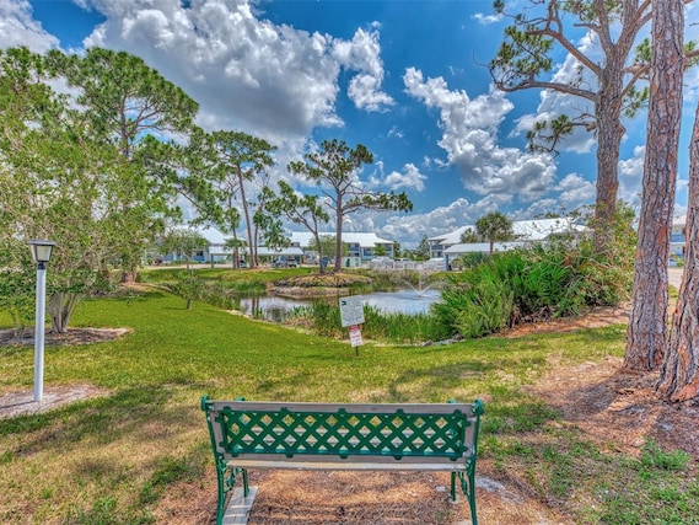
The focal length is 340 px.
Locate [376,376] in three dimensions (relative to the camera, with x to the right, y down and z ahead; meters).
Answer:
(0.36, 1.55, 4.57)

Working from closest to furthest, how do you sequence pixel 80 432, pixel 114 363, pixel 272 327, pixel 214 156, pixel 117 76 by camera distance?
1. pixel 80 432
2. pixel 114 363
3. pixel 272 327
4. pixel 117 76
5. pixel 214 156

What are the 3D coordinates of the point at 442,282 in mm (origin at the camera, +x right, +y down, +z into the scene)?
(6025, 1283, 21840)

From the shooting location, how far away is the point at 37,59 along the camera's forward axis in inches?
483

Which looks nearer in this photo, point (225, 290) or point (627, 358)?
point (627, 358)

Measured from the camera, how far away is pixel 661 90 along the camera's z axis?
381cm

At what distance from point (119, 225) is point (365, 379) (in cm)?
564

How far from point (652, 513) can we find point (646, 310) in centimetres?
277

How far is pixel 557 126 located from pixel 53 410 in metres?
13.7

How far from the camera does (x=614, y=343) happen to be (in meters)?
5.38

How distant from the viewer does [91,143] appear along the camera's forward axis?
23.7ft

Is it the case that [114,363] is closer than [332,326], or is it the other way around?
[114,363]

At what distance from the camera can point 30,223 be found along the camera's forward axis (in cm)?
558

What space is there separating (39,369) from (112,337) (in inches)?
136

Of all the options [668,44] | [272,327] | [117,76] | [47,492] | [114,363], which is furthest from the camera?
[117,76]

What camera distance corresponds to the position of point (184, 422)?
3.22 meters

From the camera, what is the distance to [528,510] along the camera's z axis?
197 centimetres

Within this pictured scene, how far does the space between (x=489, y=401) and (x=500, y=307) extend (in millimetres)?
4471

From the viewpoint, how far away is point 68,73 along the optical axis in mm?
13766

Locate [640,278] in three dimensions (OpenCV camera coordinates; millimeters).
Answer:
(3349, 186, 3925)

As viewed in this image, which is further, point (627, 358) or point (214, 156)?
point (214, 156)

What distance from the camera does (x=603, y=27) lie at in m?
7.83

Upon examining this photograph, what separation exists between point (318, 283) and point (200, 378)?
61.3 ft
